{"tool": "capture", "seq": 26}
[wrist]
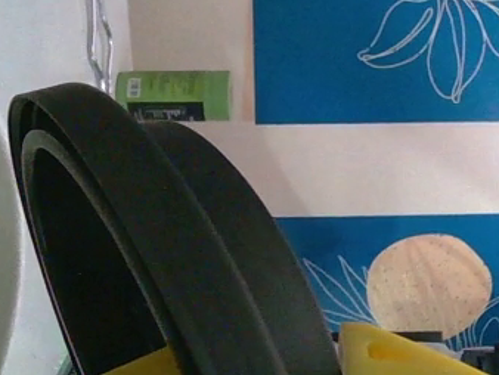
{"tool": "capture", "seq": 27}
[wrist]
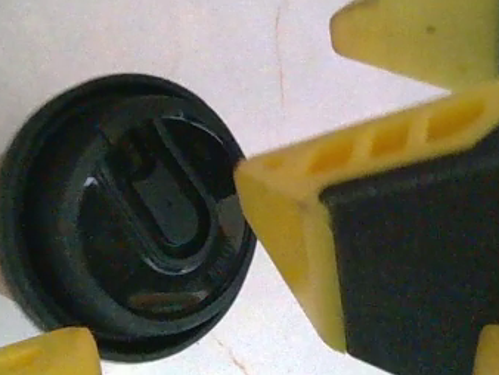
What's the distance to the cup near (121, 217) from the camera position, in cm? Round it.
Approx. 16 centimetres
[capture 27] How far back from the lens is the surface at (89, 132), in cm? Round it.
Approx. 16 centimetres
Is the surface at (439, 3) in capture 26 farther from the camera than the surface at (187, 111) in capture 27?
Yes
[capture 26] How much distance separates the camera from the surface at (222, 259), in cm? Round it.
Approx. 7 centimetres
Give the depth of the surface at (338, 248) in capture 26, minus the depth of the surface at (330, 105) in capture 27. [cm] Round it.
38 centimetres
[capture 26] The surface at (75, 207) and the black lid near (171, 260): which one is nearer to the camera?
The black lid near (171, 260)
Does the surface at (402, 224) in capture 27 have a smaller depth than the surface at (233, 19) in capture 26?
Yes
